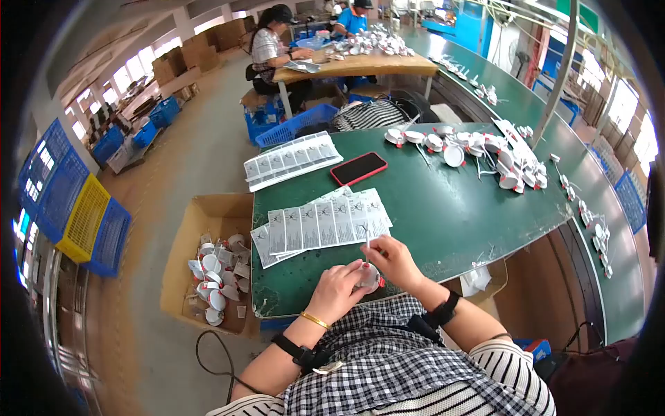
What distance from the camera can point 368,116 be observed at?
0.91m

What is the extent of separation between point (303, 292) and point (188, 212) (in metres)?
0.57

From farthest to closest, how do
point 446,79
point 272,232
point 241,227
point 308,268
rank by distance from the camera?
1. point 446,79
2. point 241,227
3. point 272,232
4. point 308,268

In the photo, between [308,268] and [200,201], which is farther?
[200,201]

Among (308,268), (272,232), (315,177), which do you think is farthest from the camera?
(315,177)

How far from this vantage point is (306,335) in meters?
0.31

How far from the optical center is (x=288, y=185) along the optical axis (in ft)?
2.04

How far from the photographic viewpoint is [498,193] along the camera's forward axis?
1.840 ft

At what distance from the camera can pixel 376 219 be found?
0.53 m

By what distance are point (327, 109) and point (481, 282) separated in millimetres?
1678

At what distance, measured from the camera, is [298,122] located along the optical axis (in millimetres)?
1568

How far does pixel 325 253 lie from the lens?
1.605 feet

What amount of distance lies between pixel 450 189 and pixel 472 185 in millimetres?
93

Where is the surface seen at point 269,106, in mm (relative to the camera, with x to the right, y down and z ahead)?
(-626, -910, 1672)

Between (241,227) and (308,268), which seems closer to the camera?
(308,268)

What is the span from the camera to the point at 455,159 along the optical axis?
60.6 cm

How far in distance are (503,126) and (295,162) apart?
100.3 cm

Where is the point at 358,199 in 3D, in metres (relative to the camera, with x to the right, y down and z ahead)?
(0.050, -0.025, 0.561)

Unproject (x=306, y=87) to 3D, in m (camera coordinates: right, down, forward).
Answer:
(-0.305, -1.084, 1.669)

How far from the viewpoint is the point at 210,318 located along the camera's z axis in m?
0.53

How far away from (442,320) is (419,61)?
5.368 ft

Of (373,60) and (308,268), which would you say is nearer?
(308,268)

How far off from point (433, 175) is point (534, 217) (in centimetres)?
40.6
